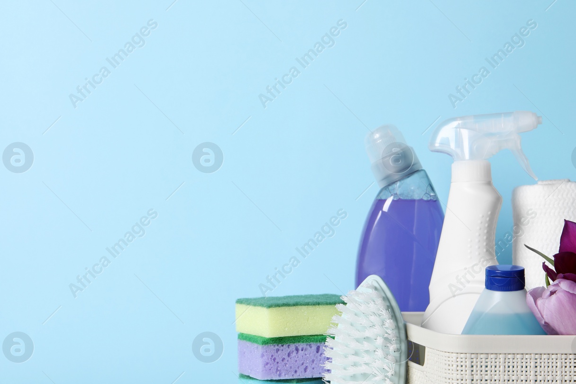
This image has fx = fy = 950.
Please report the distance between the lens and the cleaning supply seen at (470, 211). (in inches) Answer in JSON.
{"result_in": 34}
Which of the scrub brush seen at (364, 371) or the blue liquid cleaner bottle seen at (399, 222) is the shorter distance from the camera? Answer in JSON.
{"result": "scrub brush"}
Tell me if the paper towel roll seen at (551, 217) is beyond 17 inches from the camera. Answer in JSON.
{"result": true}
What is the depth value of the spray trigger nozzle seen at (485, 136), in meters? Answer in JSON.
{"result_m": 0.90}
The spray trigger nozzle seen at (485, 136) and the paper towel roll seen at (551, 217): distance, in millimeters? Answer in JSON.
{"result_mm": 101}
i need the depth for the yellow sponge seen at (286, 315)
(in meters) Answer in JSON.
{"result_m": 0.84}
